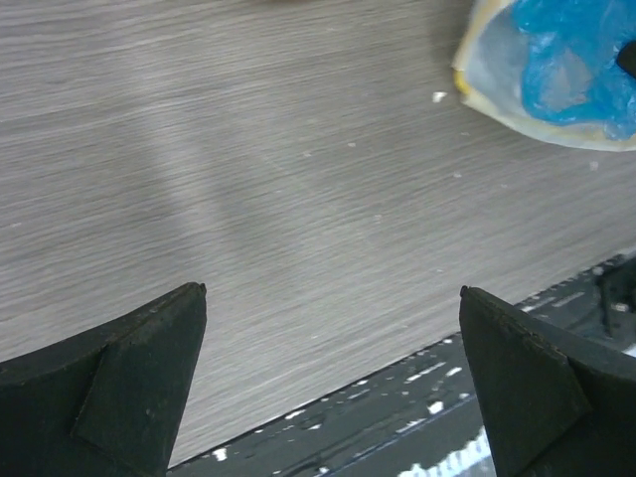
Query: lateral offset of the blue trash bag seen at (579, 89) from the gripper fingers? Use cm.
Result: Close to 15.9 cm to the right.
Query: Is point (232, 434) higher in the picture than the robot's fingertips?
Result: No.
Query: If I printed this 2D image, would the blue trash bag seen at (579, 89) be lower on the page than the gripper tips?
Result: No.
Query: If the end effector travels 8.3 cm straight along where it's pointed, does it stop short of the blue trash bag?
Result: Yes
